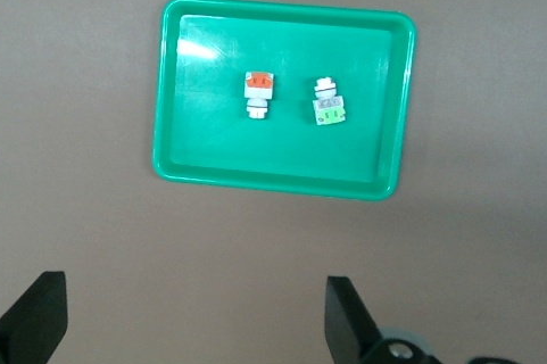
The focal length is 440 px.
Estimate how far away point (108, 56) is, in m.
0.625
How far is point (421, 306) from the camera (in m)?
0.640
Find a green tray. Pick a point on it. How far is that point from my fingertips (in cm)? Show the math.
Where the fingertips would meet: at (196, 302), depth ≈ 16.4 cm
Green tray: at (209, 142), depth ≈ 63.1 cm
Forward = object depth − fingertip depth = 63.1 − 16.4 = 46.7 cm
Right of the fingertips ≈ -1.0 cm
Down from the fingertips ≈ -5.2 cm
Distance = √(forward² + right² + down²) = √(46.7² + (-1.0)² + (-5.2)²) = 47.0 cm
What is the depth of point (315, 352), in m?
0.657
